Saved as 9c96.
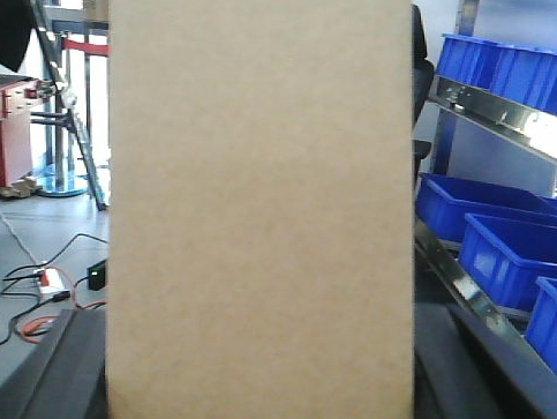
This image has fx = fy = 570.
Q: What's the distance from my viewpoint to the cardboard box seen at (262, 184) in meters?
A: Approximately 0.082 metres.
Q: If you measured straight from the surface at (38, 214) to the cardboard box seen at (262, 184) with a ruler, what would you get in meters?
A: Approximately 3.077 metres.
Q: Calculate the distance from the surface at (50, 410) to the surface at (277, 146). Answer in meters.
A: Approximately 0.047 metres.
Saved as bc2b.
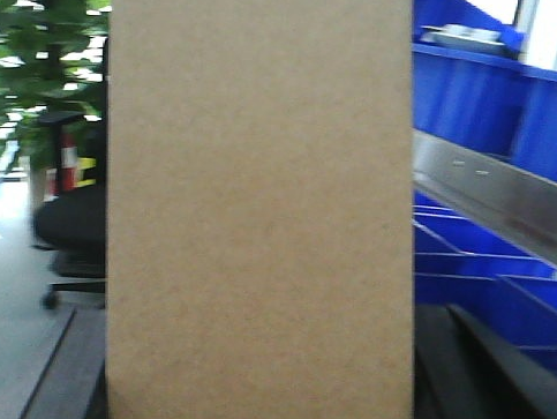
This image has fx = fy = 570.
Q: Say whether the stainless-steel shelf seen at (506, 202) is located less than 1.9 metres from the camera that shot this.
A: Yes.
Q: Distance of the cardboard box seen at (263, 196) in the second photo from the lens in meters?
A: Approximately 0.087 metres.
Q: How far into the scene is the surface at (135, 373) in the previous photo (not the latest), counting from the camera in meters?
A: Approximately 0.082 metres.
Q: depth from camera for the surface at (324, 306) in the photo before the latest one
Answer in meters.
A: Approximately 0.083 metres.
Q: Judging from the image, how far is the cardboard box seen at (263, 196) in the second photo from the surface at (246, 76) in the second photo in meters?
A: Approximately 0.019 metres.
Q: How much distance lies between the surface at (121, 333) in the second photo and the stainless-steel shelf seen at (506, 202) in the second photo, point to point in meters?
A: Approximately 0.899 metres.
